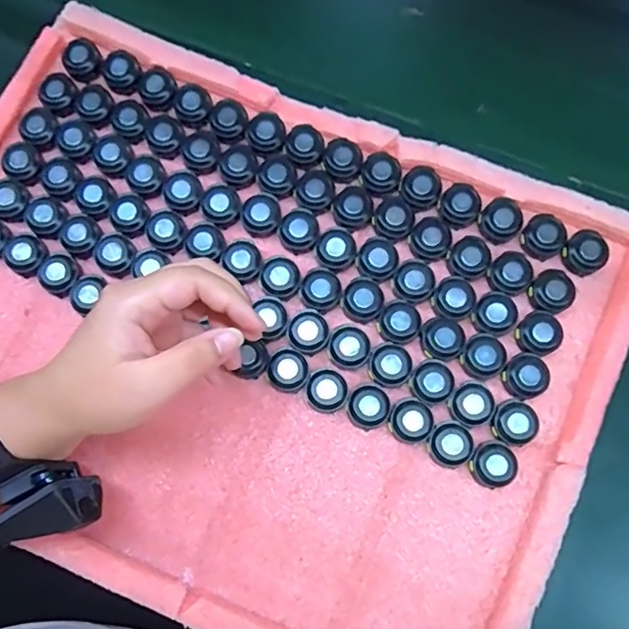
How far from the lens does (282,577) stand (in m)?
0.329

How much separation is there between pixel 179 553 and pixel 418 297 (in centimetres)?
24.1

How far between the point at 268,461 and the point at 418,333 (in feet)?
0.451

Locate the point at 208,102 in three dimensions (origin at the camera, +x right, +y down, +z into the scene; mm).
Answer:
(-82, -158, 435)

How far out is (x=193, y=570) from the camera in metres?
0.330

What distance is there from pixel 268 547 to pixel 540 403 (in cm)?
21.1

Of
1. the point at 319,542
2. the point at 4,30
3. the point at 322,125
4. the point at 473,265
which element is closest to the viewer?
the point at 319,542

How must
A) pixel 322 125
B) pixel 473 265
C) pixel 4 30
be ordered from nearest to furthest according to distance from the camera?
1. pixel 473 265
2. pixel 322 125
3. pixel 4 30

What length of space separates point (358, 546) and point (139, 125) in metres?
0.348

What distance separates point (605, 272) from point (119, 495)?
379 mm

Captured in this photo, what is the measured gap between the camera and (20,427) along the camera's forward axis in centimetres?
27.5

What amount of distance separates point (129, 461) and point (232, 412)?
0.078 meters

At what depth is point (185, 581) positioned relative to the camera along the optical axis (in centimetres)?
32.7

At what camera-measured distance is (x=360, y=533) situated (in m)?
0.338

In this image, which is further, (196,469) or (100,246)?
(100,246)

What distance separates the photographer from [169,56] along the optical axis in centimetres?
44.7

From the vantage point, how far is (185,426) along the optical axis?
362 millimetres

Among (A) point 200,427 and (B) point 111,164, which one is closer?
(A) point 200,427

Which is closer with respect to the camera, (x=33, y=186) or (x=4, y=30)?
(x=33, y=186)

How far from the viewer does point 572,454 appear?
34.6 centimetres

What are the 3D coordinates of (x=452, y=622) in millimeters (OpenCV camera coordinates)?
(90, 200, 321)

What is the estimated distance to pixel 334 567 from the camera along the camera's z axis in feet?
1.089

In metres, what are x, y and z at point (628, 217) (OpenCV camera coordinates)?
(0.223, -0.065, 0.399)
